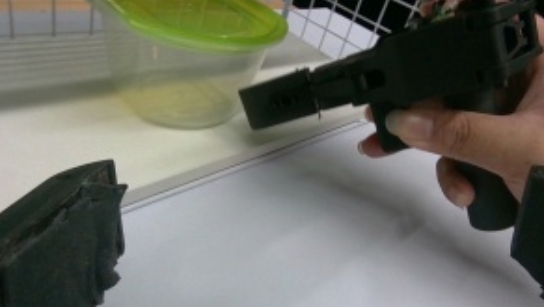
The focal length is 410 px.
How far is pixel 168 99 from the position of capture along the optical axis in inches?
8.59

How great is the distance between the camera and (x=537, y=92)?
0.171m

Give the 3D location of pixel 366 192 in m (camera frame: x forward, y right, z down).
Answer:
(0.262, 0.061, 0.026)

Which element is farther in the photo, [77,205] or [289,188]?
[289,188]

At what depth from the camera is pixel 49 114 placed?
21.3 centimetres

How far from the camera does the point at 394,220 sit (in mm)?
248

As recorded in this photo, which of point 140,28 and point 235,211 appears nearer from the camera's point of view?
point 140,28

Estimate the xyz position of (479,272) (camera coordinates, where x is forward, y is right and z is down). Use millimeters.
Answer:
(230, 121, 69)

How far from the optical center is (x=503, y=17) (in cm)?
15.5

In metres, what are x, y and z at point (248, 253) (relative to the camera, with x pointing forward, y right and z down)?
(0.195, -0.011, 0.049)

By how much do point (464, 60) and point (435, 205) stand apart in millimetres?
138

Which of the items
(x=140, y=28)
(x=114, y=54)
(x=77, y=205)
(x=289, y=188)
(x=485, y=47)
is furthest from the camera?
(x=289, y=188)

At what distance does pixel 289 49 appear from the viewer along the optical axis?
388mm

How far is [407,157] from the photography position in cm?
31.5

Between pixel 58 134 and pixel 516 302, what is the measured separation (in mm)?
260

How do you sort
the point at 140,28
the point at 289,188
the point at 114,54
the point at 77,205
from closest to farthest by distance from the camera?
the point at 77,205 < the point at 140,28 < the point at 114,54 < the point at 289,188

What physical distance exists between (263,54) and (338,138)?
108mm

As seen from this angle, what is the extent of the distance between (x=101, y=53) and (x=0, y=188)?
0.457ft

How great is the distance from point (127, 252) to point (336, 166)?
0.151m

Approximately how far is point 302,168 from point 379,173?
2.36 inches

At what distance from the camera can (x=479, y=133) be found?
173mm

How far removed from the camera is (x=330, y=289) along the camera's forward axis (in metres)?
0.191

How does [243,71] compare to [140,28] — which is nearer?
[140,28]
